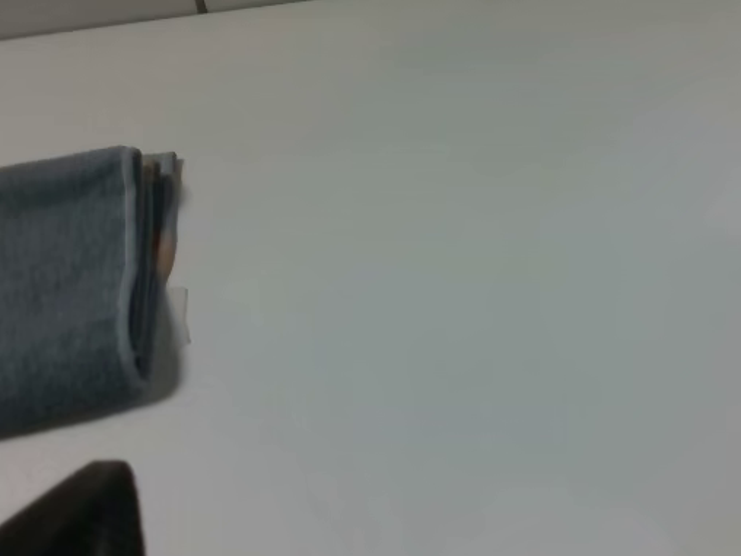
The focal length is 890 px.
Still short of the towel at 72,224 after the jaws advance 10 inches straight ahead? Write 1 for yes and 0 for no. 1
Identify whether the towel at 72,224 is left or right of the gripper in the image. left
